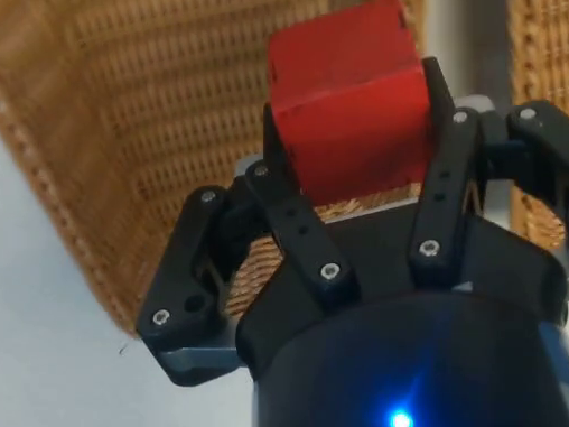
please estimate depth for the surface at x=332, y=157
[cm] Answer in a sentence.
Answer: Relative to the camera, the surface at x=332, y=157 sits at a depth of 20.3 centimetres.
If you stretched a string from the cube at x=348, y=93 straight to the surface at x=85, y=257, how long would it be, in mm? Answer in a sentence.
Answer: The cube at x=348, y=93 and the surface at x=85, y=257 sit about 229 millimetres from each other.
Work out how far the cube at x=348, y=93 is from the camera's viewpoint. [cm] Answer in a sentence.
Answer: Relative to the camera, the cube at x=348, y=93 sits at a depth of 18.8 centimetres.
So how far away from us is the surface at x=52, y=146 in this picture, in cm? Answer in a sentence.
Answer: From where the picture was taken, the surface at x=52, y=146 is about 33.6 centimetres away.
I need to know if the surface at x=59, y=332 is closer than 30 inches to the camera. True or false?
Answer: True
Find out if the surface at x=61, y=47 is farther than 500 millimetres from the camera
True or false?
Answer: False
